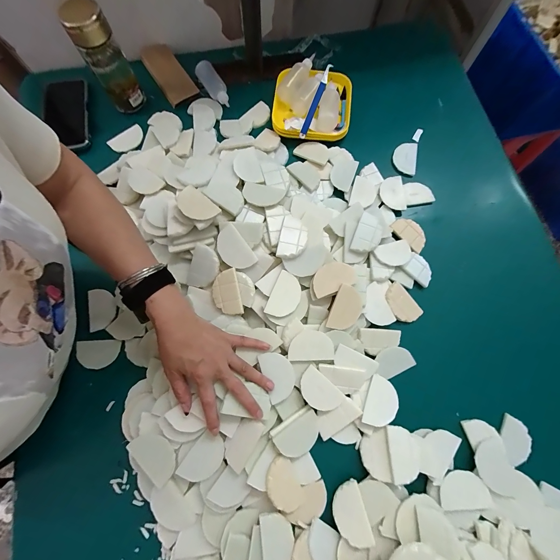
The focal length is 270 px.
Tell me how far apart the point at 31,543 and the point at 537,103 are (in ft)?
5.272

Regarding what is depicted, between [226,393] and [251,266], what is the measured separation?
0.593ft

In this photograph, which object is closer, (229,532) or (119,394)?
(229,532)

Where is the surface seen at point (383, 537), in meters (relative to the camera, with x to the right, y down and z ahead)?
(0.135, 0.334, 0.351)

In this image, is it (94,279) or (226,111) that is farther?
(226,111)

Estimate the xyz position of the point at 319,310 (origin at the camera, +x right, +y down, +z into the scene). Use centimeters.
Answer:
(6.1, 4.8, 42.2)

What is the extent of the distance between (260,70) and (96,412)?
27.55 inches

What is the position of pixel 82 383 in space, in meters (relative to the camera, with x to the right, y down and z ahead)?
(-0.306, 0.160, 0.419)

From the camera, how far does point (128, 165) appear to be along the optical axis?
1.602 ft

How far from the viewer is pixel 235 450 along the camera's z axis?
0.369 m

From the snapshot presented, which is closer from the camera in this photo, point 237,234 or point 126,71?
point 237,234

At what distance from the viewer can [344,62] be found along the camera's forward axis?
0.595m

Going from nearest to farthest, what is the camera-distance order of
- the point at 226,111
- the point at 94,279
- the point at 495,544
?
the point at 495,544
the point at 94,279
the point at 226,111

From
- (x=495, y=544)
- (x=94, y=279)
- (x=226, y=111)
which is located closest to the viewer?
(x=495, y=544)

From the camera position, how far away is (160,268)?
1.101 ft

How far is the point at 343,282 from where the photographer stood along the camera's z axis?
1.328 ft

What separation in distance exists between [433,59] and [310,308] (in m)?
0.633

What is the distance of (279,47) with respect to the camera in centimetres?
57.8

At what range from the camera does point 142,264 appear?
1.072 ft

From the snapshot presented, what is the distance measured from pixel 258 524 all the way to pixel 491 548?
29.1 centimetres

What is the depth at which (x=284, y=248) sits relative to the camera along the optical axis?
40.4 centimetres

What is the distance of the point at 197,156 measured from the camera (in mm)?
490

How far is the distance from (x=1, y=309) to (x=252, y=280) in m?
0.271
